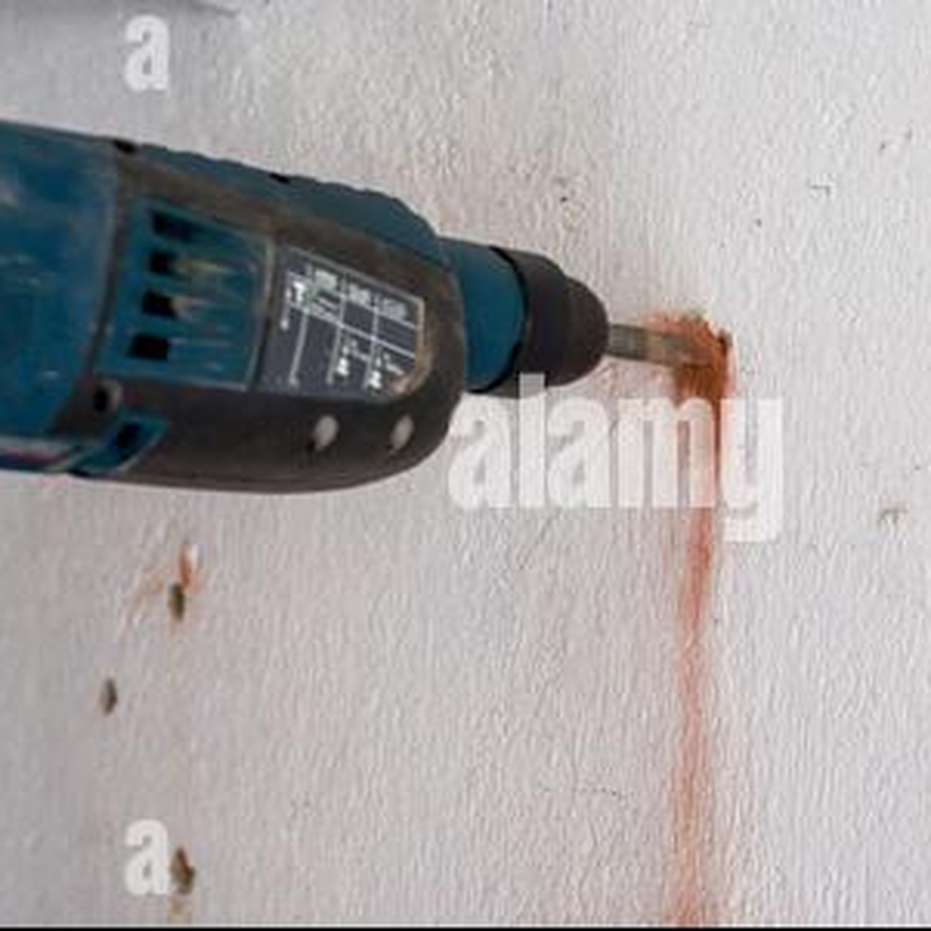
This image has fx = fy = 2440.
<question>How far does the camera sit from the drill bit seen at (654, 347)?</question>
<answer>79.2 cm.</answer>
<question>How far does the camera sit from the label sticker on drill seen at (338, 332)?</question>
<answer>69.6 cm.</answer>
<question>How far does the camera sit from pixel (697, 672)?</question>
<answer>78.9 cm.</answer>
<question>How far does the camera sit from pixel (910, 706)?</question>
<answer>73.1 cm.</answer>
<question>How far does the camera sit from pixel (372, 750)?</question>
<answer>89.2 cm.</answer>
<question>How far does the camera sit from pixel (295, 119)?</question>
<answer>94.1 cm.</answer>
